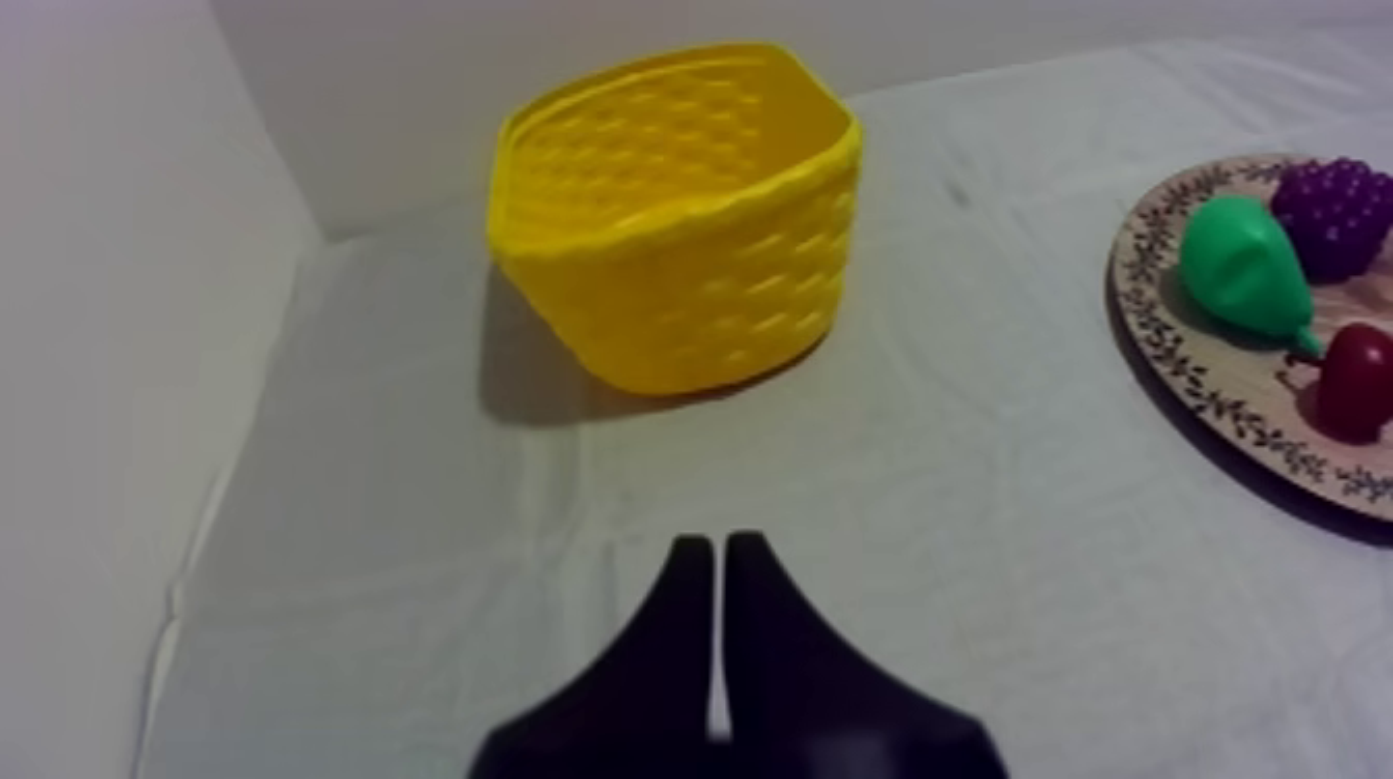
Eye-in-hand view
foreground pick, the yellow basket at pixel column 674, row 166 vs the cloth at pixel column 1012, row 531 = The cloth
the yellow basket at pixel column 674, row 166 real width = 17 cm
